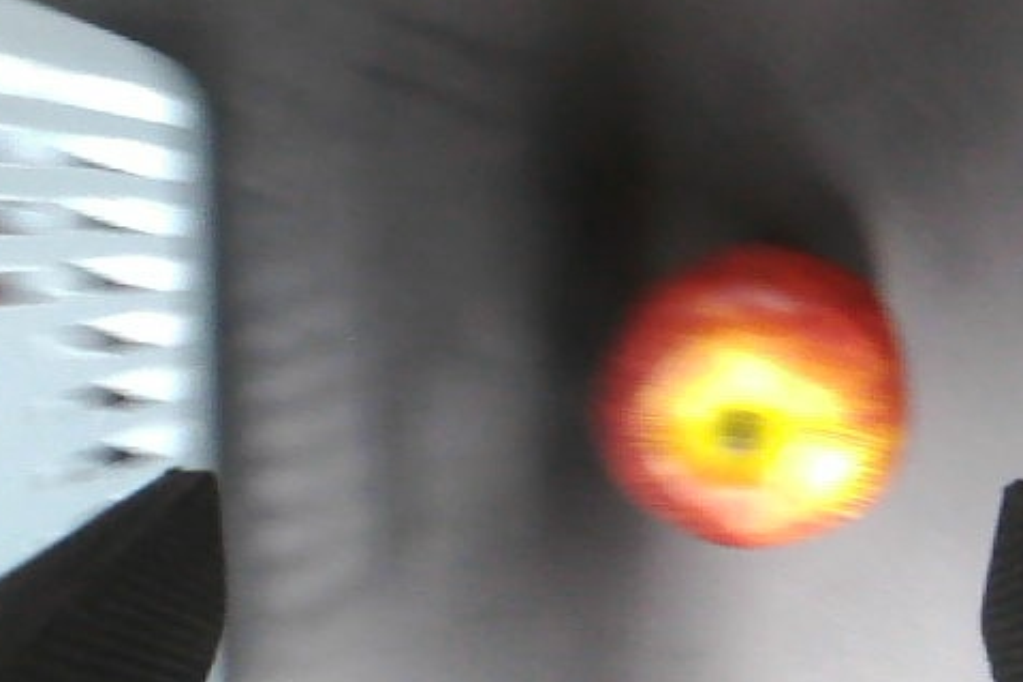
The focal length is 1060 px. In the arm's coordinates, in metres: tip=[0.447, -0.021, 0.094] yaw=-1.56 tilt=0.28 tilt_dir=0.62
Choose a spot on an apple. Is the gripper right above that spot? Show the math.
Apple: at (752, 385)
Where the gripper would land: (705, 352)
Error right in the image ≈ 0.011 m
Error up in the image ≈ -0.007 m
Image right, in the arm's axes = (cos(yaw), sin(yaw)) = (cos(-1.56), sin(-1.56)) = (0.011, -1.000)
Image up, in the arm's axes = (-sin(yaw), cos(yaw)) = (1.000, 0.011)
Move = error right · image right + error up · image up = 0.011 · (0.011, -1.000) + (-0.007) · (1.000, 0.011) = (-0.007, -0.011) m
Goal = tip + move = (0.447, -0.021) + (-0.007, -0.011) = (0.440, -0.032) m
Length of the move = √((-0.007)² + (-0.011)²) = 0.013 m
Lined up (within 0.02 m)? 0.013 < 0.02, so yes
